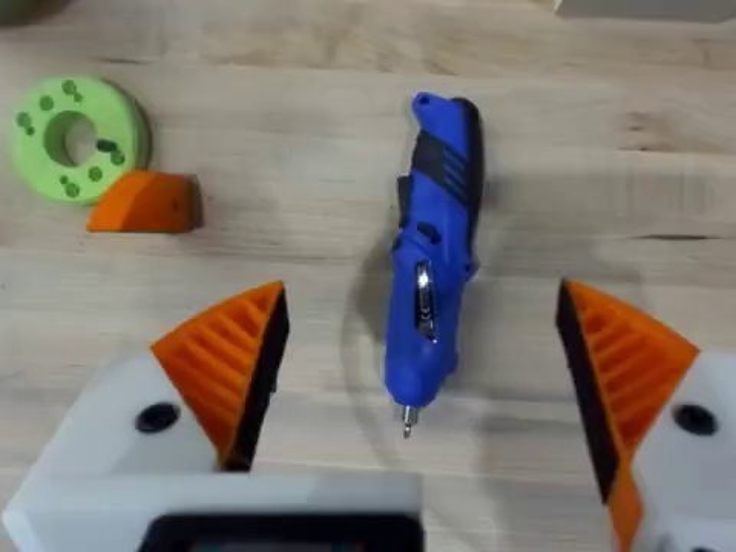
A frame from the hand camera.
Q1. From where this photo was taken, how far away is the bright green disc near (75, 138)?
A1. 0.396 meters

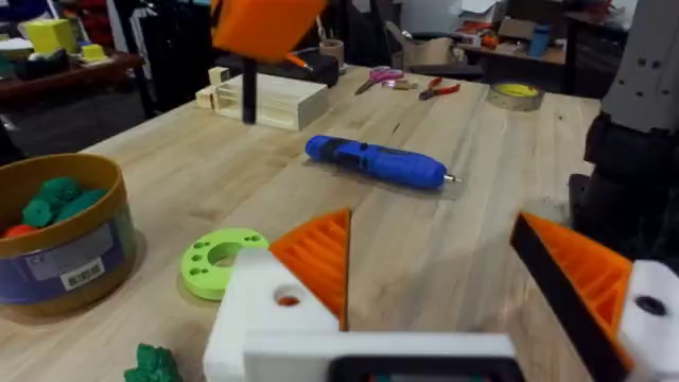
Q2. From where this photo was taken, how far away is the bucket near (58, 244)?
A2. 0.302 meters

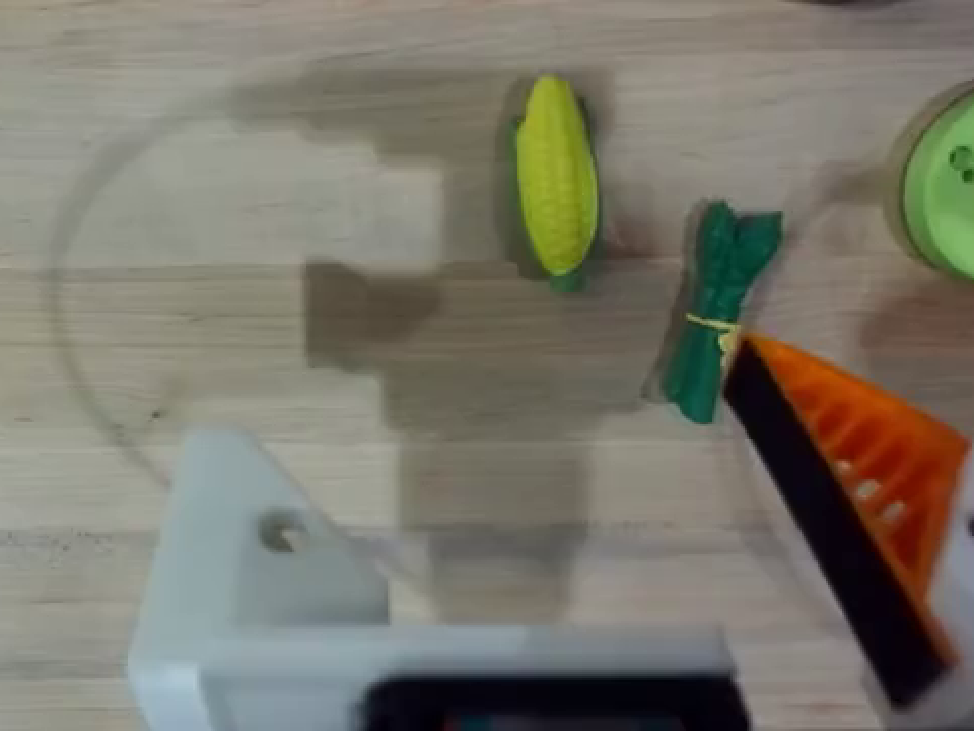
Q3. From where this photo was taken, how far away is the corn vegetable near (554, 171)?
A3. 0.330 meters

